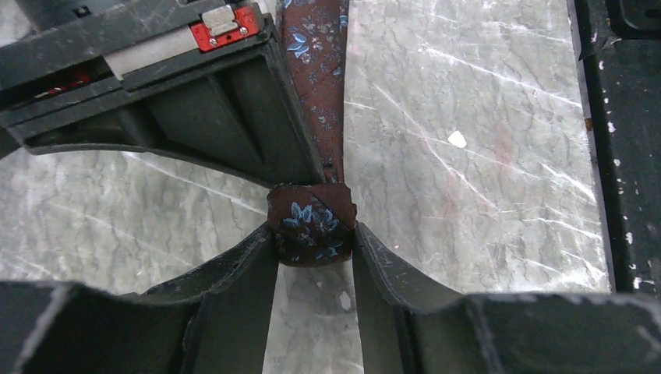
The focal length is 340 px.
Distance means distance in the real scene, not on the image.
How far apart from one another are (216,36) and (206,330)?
8.4cm

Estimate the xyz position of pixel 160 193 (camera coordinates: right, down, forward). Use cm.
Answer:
(-9.3, 0.2, 18.4)

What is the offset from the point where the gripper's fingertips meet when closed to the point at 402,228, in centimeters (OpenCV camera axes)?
(4.4, 0.3, 2.8)

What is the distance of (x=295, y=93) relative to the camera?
5.36 inches

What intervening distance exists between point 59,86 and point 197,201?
84 mm

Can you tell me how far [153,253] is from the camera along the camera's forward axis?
0.177 metres

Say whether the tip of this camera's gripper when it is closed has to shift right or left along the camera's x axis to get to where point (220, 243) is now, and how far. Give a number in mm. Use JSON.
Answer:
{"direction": "left", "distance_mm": 51}

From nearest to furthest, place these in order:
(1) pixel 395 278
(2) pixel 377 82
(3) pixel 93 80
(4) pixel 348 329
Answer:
(1) pixel 395 278 < (3) pixel 93 80 < (4) pixel 348 329 < (2) pixel 377 82

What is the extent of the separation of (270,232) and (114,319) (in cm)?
8.9

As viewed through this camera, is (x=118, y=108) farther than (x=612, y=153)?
No

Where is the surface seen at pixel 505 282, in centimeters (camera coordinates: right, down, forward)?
(9.0, 4.8, 17.0)

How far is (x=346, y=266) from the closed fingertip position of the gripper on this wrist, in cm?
3.6

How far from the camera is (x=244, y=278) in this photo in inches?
3.38

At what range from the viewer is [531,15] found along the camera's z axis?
20.3 cm

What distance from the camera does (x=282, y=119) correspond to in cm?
13.7

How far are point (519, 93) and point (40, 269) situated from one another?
0.282m

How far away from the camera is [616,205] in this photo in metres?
0.177

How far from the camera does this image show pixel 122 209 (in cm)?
18.3

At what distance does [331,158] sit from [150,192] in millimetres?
102

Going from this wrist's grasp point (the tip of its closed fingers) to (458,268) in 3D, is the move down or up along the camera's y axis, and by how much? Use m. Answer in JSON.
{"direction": "down", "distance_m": 0.023}

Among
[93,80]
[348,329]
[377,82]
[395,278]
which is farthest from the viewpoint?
[377,82]

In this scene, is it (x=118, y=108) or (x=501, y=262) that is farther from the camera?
(x=501, y=262)

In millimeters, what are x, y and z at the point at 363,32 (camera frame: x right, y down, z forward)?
(21, -95, 203)

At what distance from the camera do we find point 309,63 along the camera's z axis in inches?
7.10

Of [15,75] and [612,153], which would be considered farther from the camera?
[612,153]

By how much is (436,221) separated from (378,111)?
0.069 metres

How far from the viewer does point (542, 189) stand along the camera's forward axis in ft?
0.590
